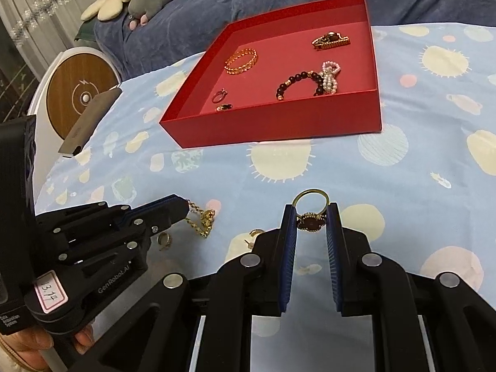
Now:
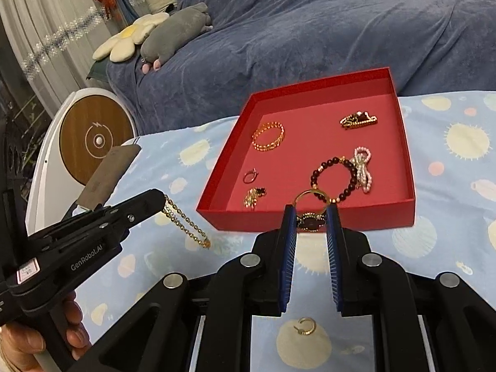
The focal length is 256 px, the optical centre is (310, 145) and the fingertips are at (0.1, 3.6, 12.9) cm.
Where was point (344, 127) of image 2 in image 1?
[316, 48]
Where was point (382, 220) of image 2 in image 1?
[346, 123]
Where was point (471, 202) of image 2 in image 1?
[446, 112]
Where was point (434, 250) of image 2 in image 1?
[406, 159]
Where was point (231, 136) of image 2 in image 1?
[202, 60]
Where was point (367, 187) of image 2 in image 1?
[332, 93]
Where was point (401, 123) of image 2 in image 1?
[371, 38]
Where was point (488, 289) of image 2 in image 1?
[471, 208]
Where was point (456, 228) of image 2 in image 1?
[430, 138]
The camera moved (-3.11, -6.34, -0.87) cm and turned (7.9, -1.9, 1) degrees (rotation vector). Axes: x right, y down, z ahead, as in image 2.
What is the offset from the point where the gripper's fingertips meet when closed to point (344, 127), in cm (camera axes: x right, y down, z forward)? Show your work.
In image 1: (316, 48)
Lens distortion: too large to triangulate
Estimated depth ≈ 36.8 cm
Right of the camera = (x - centre x) · depth / focal length = (344 - 310) · 36.8 / 256 = 4.9 cm
Down from the camera = (y - centre y) · depth / focal length = (127 - 145) · 36.8 / 256 = -2.6 cm
Offset = (right, down, depth) - fingertips = (4.9, -2.6, 36.8) - (0.1, 3.6, 12.9) = (4.8, -6.2, 23.9) cm
Between the fingers? no
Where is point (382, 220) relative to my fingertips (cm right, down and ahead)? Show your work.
In image 1: (346, 123)
Lens distortion: too large to triangulate
Estimated depth ≈ 22.9 cm
Right of the camera ≈ 6.9 cm
Down from the camera ≈ 7.1 cm
Offset = (right, down, depth) - fingertips = (6.9, 7.1, 22.9) - (0.1, 3.6, 12.9) = (6.8, 3.5, 10.0) cm
Between the fingers? no
